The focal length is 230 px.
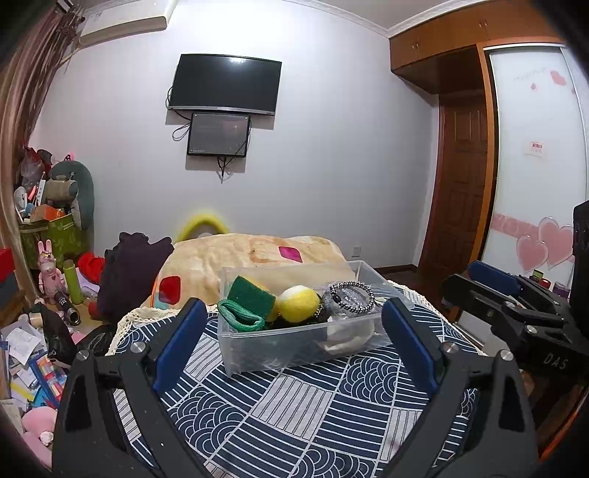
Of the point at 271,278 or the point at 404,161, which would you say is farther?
the point at 404,161

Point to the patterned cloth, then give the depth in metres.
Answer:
(295, 416), 0.191 metres

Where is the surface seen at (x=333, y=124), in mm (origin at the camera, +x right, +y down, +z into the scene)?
(302, -893, 1600)

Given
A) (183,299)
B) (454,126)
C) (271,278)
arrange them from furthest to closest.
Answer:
(454,126), (183,299), (271,278)

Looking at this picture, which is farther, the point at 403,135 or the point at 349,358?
the point at 403,135

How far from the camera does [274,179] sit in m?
1.591

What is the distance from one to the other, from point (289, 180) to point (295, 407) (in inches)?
61.21

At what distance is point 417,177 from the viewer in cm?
204.2

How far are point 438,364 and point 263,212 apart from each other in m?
1.621

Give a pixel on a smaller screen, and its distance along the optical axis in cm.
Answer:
[218, 134], 129.8 cm

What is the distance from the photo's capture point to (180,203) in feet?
4.640

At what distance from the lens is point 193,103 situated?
117.8 centimetres

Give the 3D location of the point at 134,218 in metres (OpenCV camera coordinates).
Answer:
(-1.147, -0.138, 1.317)

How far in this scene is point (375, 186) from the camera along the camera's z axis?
1.894 metres

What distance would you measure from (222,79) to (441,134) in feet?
7.112

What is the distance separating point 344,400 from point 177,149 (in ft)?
5.206

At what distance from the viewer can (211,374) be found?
0.233 metres

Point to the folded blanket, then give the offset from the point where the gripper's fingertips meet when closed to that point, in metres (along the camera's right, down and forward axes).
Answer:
[236,257], offset (-0.202, 0.032, 0.628)

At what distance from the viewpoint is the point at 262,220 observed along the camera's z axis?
1.653 m

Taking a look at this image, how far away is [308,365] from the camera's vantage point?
0.263m
